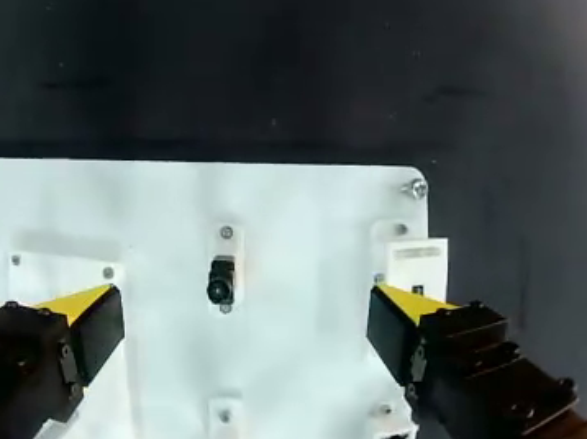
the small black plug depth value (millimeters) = 109
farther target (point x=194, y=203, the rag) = can't see any rag
